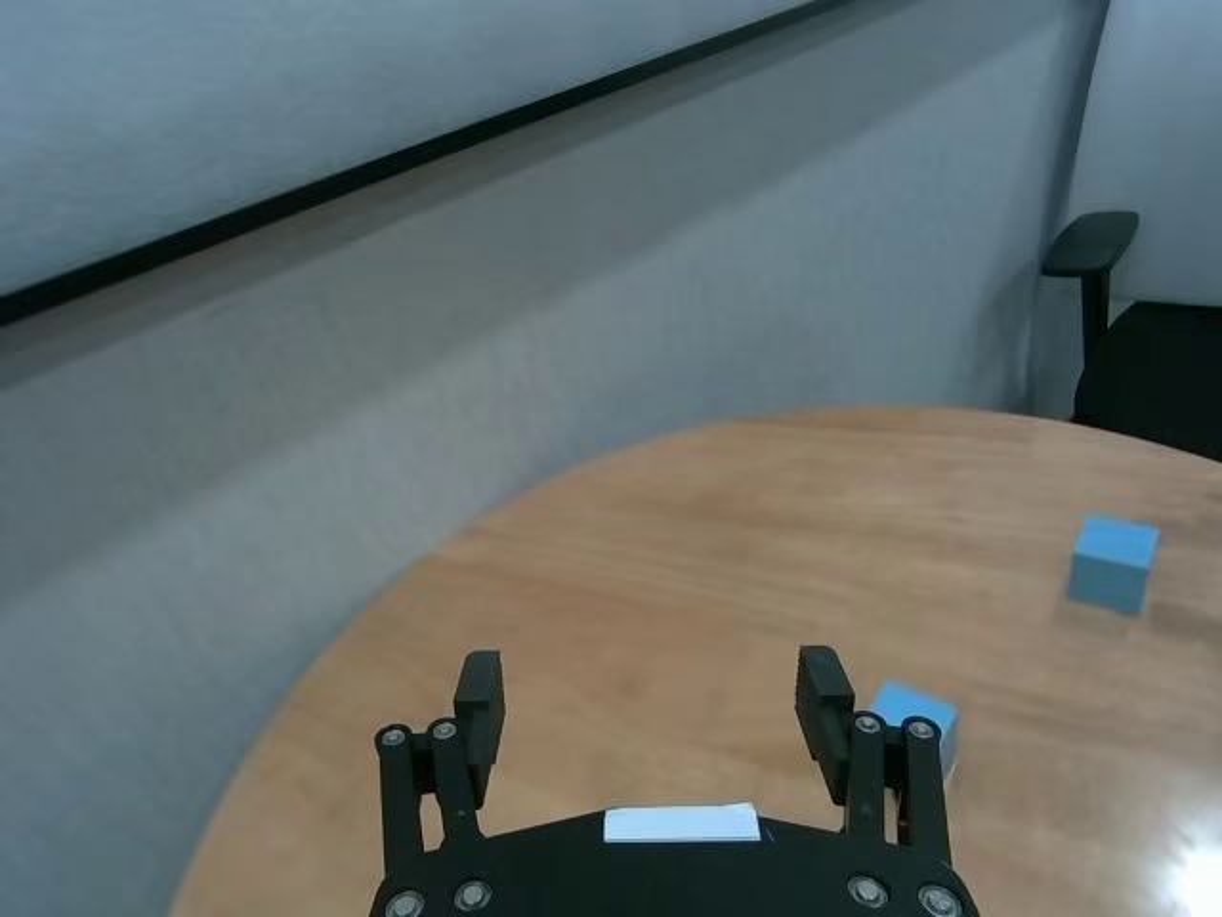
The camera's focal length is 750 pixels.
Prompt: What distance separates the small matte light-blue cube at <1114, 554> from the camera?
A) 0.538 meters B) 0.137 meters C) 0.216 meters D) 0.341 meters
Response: D) 0.341 meters

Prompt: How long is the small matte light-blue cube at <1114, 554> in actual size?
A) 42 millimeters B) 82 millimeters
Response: A) 42 millimeters

